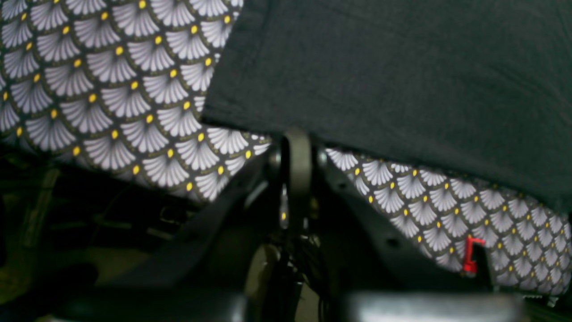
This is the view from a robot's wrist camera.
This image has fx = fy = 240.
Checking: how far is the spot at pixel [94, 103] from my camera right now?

174 millimetres

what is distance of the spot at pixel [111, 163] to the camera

175 millimetres

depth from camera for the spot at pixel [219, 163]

195 millimetres

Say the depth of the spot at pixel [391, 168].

228 millimetres

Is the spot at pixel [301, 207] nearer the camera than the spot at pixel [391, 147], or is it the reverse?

the spot at pixel [301, 207]

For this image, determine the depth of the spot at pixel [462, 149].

246 millimetres

